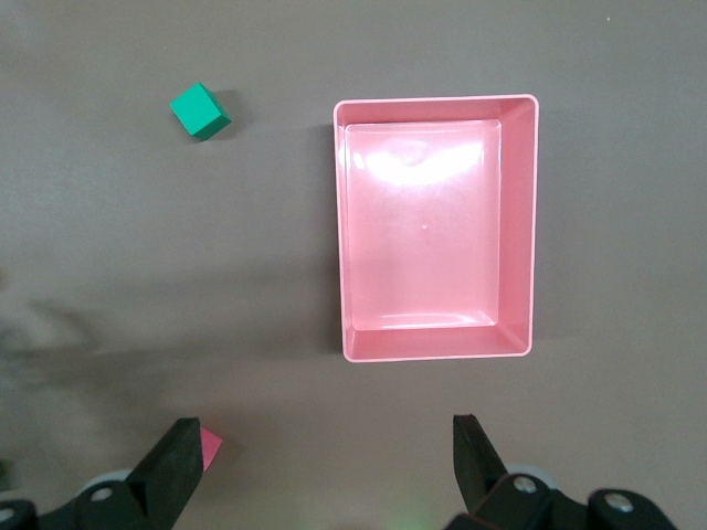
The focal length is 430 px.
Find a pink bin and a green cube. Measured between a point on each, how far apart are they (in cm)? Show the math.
Pink bin: at (438, 171), depth ≈ 60.6 cm
Green cube: at (197, 107), depth ≈ 54.5 cm
Gap in the image plane ≈ 32.7 cm
Depth gap = 60.6 - 54.5 = 6.1 cm
Distance = √(gap in the image plane² + depth gap²) = √(32.7² + 6.1²) = 33.3 cm
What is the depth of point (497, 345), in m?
0.577
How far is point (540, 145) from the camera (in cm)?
59.9
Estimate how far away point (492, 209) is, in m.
0.614
